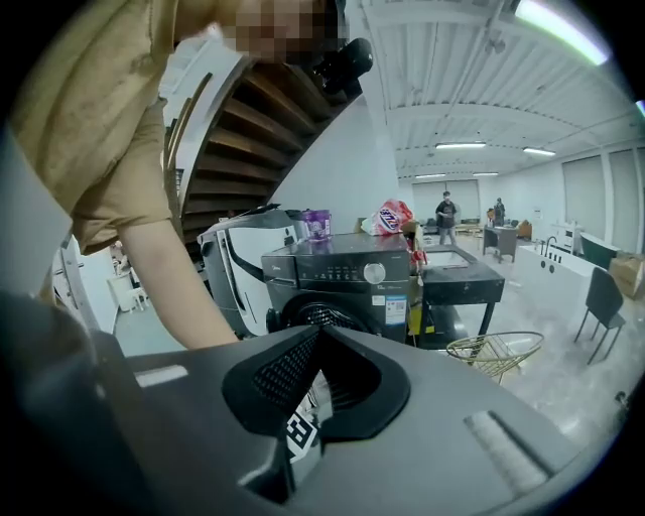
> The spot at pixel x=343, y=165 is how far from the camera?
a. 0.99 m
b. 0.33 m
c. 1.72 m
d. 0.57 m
c
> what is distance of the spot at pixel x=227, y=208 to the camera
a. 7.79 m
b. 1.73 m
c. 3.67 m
b
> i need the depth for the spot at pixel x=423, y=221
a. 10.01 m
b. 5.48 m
b
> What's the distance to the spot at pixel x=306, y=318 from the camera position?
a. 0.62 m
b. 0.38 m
a
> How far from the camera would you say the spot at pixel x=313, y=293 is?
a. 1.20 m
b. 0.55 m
b
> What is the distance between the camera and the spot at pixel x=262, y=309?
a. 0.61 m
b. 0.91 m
b
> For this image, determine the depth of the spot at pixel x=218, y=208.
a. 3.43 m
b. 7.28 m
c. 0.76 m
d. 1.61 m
d
